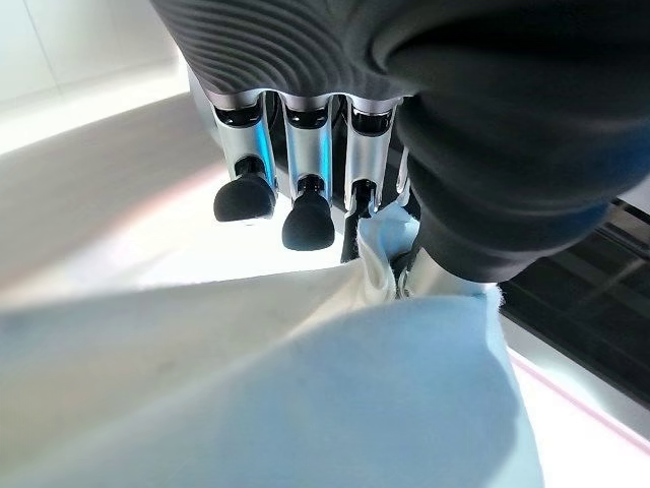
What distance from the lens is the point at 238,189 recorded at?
11.0 cm

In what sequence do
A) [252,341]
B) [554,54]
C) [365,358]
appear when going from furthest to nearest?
[252,341]
[365,358]
[554,54]

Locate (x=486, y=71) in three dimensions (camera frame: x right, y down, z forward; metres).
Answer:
(0.019, -0.024, 0.041)

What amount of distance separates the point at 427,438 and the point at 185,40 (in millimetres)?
103

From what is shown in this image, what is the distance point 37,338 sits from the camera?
0.518 feet

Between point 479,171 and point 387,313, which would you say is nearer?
point 479,171

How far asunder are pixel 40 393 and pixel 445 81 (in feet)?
0.656

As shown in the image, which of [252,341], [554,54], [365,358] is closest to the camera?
[554,54]

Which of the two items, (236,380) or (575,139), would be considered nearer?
(575,139)

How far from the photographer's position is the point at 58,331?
16.2 centimetres

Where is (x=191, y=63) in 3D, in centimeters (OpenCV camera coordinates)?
(-3.2, -4.3, 6.9)

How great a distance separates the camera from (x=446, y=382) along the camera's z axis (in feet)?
0.271

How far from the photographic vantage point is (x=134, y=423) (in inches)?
3.89

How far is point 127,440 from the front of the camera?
0.096 metres

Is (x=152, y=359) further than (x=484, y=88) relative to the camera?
Yes

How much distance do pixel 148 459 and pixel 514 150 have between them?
11.5 cm

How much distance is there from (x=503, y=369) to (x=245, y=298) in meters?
0.094

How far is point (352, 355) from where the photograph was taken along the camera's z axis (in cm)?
9.1

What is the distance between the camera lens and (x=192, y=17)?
6.1cm

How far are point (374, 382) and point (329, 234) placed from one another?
0.051 meters

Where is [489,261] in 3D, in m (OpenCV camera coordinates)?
(0.032, 0.000, 0.066)

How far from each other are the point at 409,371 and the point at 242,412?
5.1 centimetres

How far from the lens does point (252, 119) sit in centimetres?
10.5
